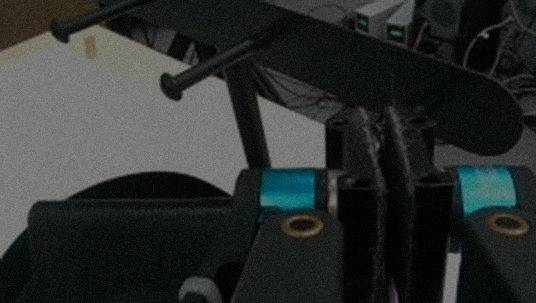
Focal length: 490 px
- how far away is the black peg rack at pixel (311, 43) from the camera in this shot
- 163 millimeters.
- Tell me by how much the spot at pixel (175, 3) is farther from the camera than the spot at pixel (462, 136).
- 70 millimeters.
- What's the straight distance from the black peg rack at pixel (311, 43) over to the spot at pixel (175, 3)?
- 69 millimeters.
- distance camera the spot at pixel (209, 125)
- 460 millimeters.
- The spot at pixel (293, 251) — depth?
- 70 millimeters.
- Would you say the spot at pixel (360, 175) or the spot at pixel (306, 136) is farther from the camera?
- The spot at pixel (306, 136).
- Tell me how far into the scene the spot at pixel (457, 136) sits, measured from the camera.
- 135 millimeters.
